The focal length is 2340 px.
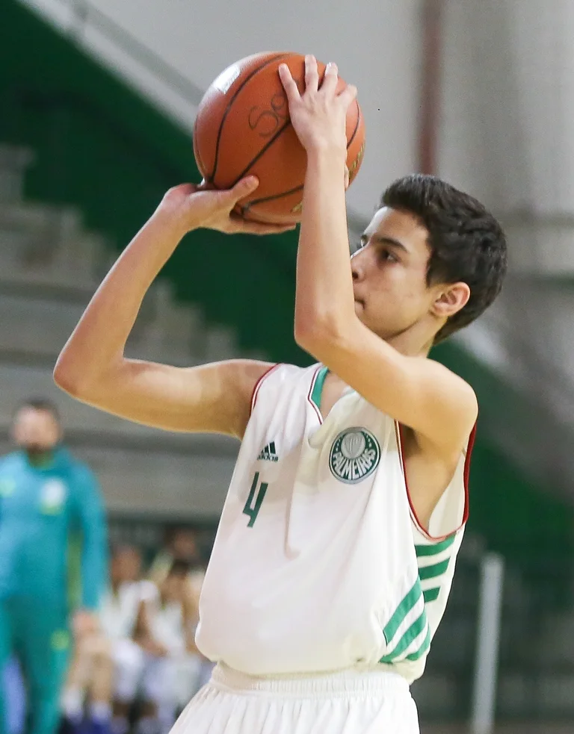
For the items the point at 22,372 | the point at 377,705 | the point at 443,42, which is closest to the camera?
the point at 377,705

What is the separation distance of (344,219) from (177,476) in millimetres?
10989

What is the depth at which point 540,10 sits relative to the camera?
928cm

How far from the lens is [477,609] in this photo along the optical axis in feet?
41.4

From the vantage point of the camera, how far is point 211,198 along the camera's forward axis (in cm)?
409

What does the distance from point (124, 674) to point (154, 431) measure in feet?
10.9

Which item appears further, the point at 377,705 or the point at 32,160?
the point at 32,160

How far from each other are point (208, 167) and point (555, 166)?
17.5 ft

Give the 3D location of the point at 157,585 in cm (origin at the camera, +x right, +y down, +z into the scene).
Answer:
(-69, 116, 1245)

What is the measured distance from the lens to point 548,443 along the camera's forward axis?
10164 mm

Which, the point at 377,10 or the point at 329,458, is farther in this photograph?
the point at 377,10

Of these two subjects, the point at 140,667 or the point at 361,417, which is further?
the point at 140,667

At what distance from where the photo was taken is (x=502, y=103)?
9359 mm

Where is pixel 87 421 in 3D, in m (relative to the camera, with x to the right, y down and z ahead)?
(-1.23, 0.34, 14.48)

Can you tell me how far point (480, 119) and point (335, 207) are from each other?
18.7 ft

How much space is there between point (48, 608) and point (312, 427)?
707 centimetres

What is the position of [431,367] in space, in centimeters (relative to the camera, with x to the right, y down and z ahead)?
(25, 0, 405)

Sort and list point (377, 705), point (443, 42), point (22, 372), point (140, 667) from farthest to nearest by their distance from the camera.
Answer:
point (22, 372)
point (140, 667)
point (443, 42)
point (377, 705)

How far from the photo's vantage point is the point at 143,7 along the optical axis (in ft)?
46.4

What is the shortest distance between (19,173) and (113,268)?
453 inches

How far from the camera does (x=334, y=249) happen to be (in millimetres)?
3723

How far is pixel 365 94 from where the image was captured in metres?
9.45

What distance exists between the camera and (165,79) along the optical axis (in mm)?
14383
